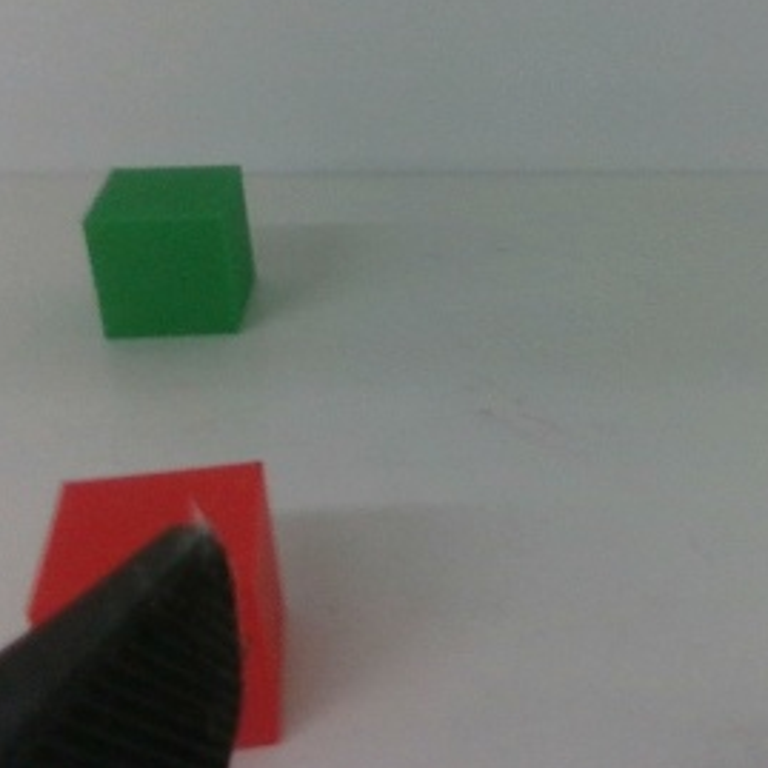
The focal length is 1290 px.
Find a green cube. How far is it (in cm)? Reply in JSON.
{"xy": [169, 212], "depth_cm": 49.4}
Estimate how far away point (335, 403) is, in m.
0.468
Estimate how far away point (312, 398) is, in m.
0.473
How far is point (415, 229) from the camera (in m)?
0.598
